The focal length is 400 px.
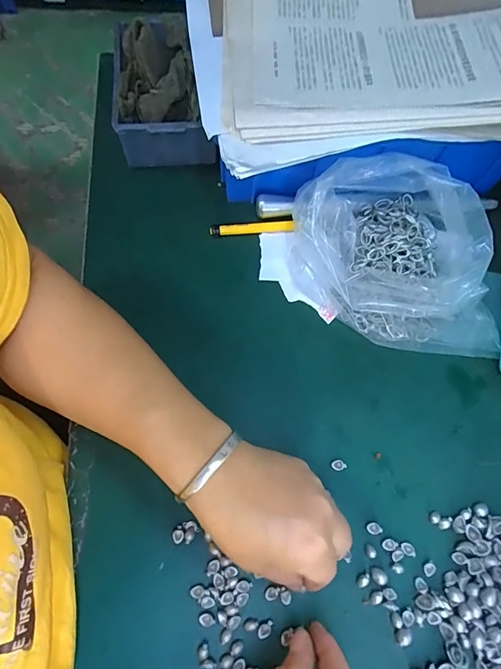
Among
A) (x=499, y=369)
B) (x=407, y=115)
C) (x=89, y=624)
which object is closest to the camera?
(x=89, y=624)

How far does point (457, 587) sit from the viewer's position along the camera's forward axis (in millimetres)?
284

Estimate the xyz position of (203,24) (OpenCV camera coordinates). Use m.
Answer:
(-0.038, -0.252, 0.334)

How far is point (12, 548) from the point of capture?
187mm

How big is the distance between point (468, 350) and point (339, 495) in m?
0.171

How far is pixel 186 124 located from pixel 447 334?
292 millimetres

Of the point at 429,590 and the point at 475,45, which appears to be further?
the point at 475,45

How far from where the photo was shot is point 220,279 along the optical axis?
36.9cm

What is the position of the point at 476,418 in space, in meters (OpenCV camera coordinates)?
(0.191, 0.071, 0.338)

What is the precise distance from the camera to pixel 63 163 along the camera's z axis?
4.666ft

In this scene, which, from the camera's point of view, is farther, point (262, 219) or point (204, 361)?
point (262, 219)

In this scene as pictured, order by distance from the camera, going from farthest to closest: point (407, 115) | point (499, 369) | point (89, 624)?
1. point (499, 369)
2. point (407, 115)
3. point (89, 624)

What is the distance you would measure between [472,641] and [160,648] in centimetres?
21.4

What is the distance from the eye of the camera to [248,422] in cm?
31.9

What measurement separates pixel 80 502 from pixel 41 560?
87mm

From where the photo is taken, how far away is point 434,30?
33.1 cm

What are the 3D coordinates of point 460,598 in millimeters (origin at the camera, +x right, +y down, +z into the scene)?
(149, 187, 280)

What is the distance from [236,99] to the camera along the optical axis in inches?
11.95

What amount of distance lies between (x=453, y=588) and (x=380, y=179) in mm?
319

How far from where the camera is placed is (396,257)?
1.138 ft

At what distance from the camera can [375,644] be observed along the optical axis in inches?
10.70

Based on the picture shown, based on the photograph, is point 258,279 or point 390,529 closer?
point 390,529

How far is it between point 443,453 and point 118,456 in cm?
26.0
